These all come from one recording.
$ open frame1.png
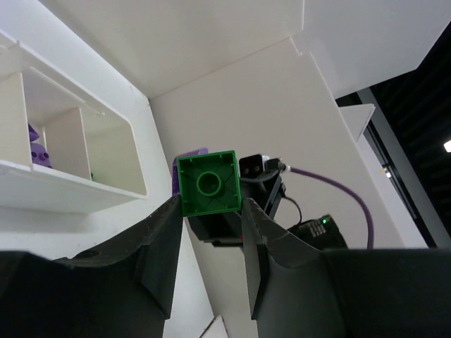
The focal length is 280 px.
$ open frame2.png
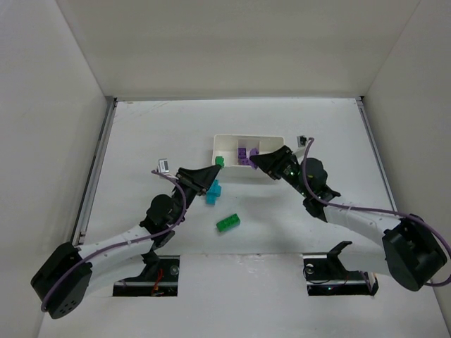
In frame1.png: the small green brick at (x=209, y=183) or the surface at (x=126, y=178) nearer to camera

The small green brick at (x=209, y=183).

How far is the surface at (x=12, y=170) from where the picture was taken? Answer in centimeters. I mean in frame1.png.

23.6cm.

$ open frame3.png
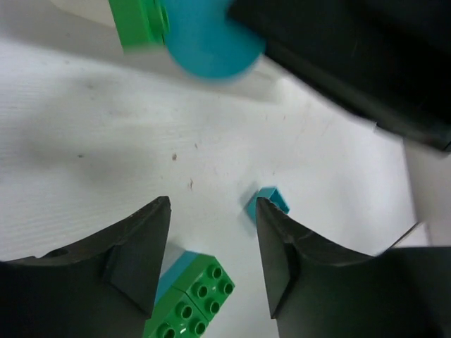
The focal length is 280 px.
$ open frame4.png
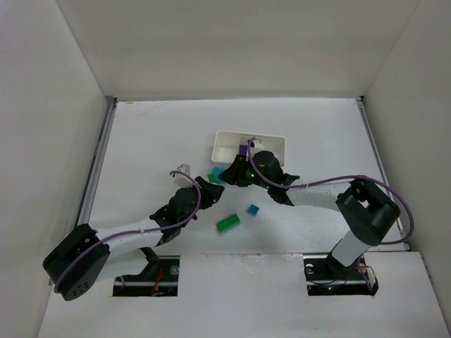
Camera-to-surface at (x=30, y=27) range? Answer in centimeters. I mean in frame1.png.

45.1cm.

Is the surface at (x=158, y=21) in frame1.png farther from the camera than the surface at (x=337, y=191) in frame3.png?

Yes.

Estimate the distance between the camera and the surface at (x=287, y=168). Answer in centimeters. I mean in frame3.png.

32.3cm.

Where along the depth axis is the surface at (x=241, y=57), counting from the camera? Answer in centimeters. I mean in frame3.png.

9.7cm.

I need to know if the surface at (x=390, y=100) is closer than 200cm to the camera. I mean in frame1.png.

No.

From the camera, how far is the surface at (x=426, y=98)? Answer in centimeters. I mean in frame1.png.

315.6cm.

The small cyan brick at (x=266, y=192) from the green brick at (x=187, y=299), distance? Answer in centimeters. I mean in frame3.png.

13.8cm.

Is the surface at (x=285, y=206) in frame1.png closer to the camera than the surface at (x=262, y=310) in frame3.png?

No.

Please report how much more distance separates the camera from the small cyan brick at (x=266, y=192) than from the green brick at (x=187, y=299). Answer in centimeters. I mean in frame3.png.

10.4cm.

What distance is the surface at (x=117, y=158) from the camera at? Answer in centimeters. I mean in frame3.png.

19.5cm.

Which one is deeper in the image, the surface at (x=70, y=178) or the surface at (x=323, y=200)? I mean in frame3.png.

The surface at (x=323, y=200).

